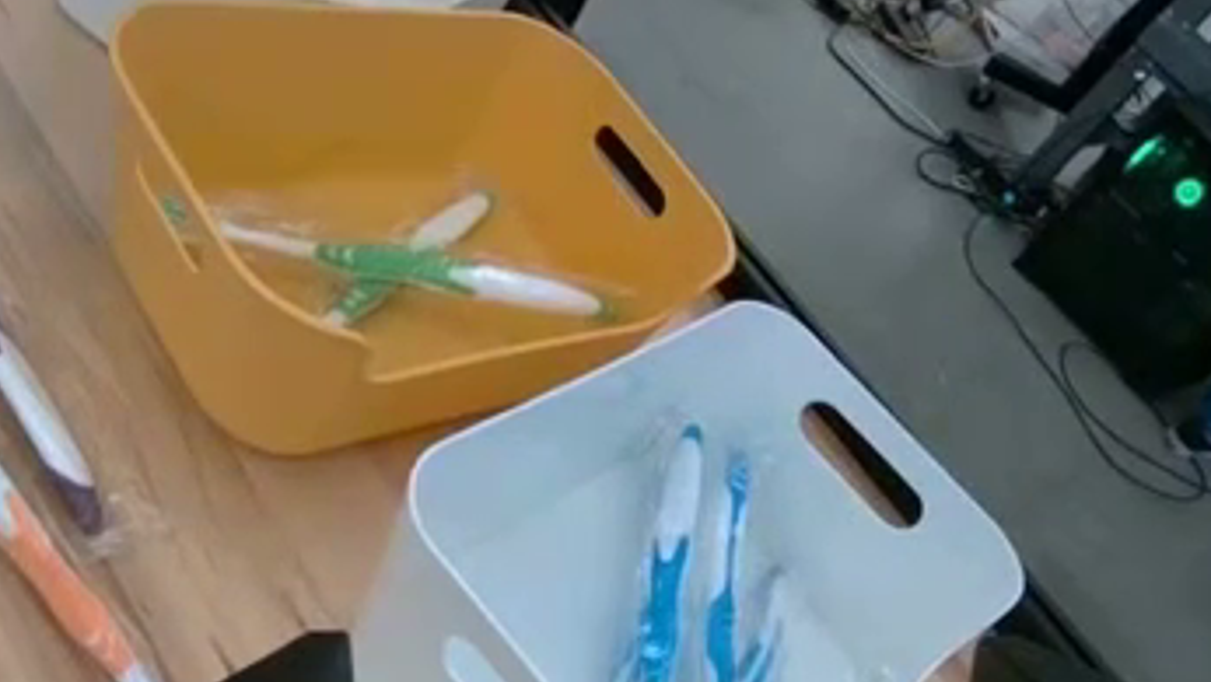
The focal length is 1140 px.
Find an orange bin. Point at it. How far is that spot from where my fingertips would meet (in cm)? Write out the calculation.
Where the fingertips would meet: at (667, 680), depth ≈ 10.9 cm
Orange bin: at (383, 152), depth ≈ 46.6 cm
Ahead = object depth - fingertip depth = 46.6 - 10.9 = 35.7 cm
Right of the fingertips ≈ -8.2 cm
Down from the fingertips ≈ -15.6 cm
Straight-line distance = √(ahead² + right² + down²) = √(35.7² + (-8.2)² + (-15.6)²) = 39.8 cm
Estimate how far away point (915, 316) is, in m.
2.49
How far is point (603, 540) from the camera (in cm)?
40.6
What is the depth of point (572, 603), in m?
0.39
